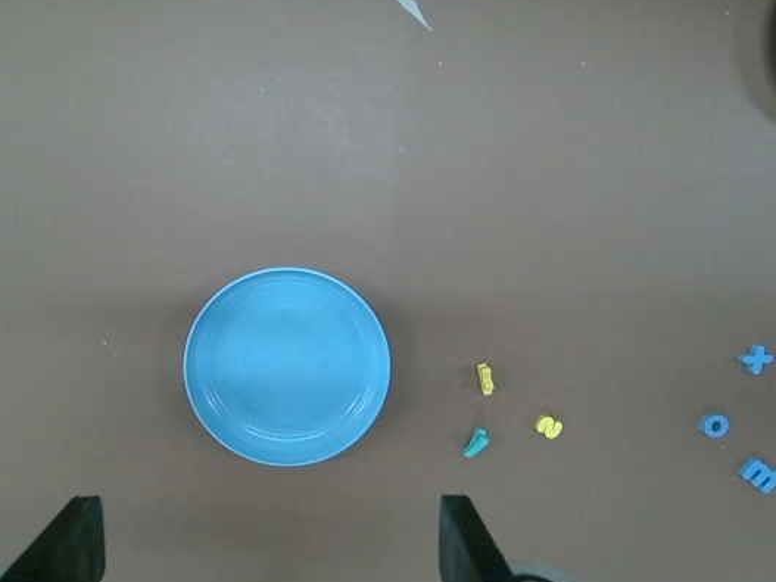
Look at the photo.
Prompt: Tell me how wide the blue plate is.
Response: I'd say 19.7 cm.

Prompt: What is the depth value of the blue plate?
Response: I'd say 56.8 cm.

